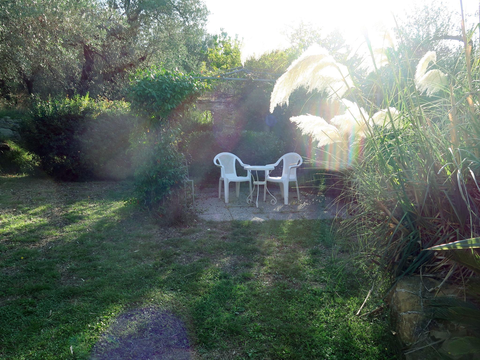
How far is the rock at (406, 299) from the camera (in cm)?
181.3
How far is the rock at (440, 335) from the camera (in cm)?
161.0
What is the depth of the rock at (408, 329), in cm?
178.7
